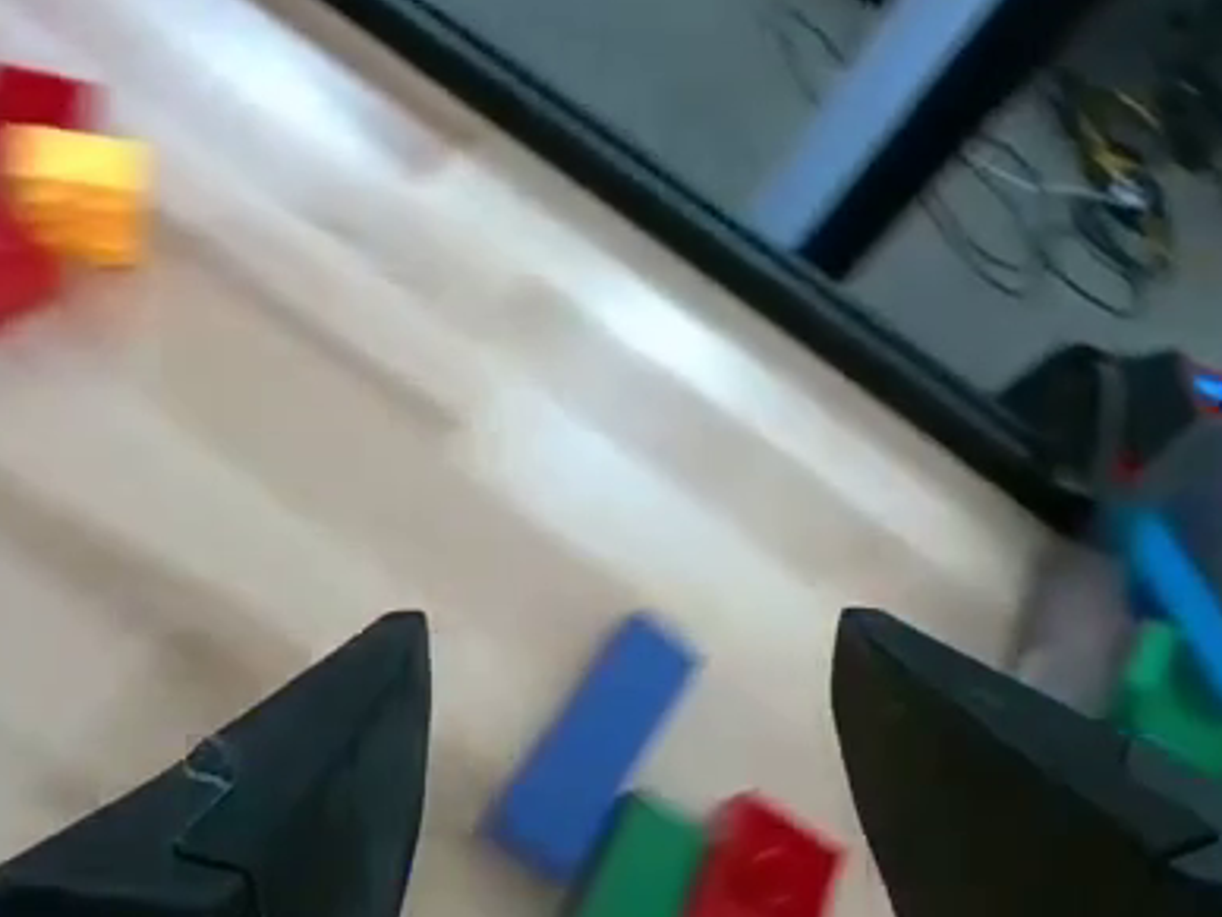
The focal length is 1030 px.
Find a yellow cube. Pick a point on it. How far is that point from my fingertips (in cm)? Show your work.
Where the fingertips would meet: at (660, 661), depth ≈ 10.9 cm
Yellow cube: at (77, 174), depth ≈ 28.2 cm
Ahead = object depth − fingertip depth = 28.2 − 10.9 = 17.3 cm
Right of the fingertips ≈ -14.4 cm
Down from the fingertips ≈ -10.5 cm
Total distance = √(ahead² + right² + down²) = √(17.3² + (-14.4)² + (-10.5)²) = 24.8 cm
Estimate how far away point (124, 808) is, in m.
0.065
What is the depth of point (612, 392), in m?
0.355
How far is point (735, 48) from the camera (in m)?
2.058
